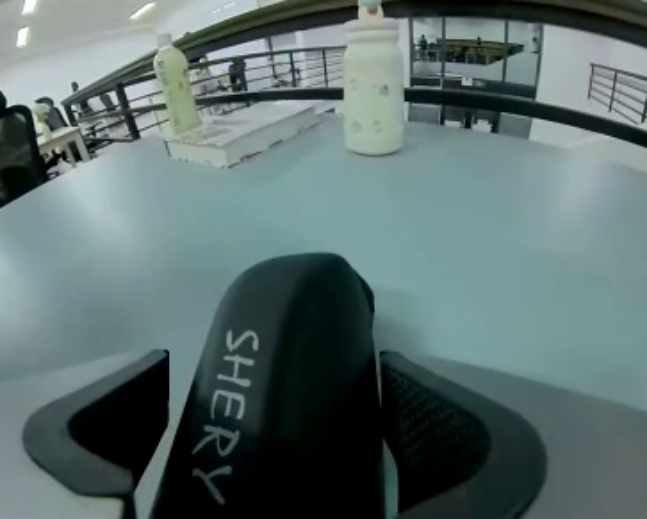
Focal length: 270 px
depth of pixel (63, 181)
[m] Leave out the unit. 0.40
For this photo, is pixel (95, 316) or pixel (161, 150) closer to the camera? pixel (95, 316)
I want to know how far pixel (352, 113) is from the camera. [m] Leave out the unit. 0.30
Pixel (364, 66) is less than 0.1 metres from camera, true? no
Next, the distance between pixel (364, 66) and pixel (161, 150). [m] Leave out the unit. 0.44
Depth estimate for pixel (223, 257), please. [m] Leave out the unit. 0.21
